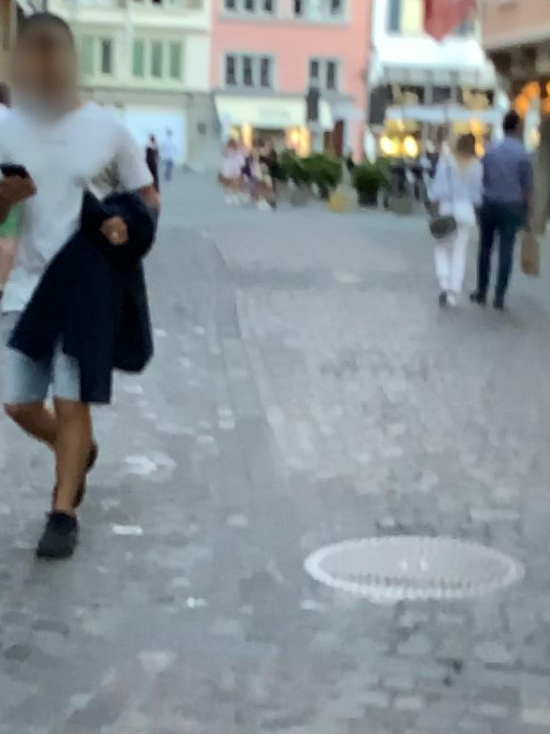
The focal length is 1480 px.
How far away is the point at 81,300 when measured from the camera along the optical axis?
4569 millimetres

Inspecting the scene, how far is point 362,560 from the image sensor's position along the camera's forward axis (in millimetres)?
4800

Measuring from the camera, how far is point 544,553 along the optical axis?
16.3ft

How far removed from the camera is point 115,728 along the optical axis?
3321mm

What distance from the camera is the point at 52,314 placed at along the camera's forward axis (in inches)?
182

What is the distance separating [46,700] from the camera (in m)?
3.48

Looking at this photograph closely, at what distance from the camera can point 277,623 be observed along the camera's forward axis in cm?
413
